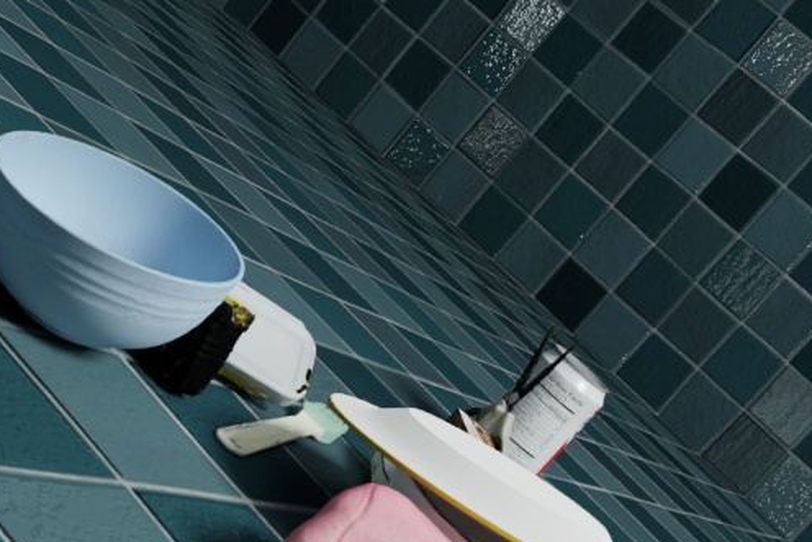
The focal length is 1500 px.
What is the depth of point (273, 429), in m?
0.986
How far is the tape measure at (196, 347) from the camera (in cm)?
91.0
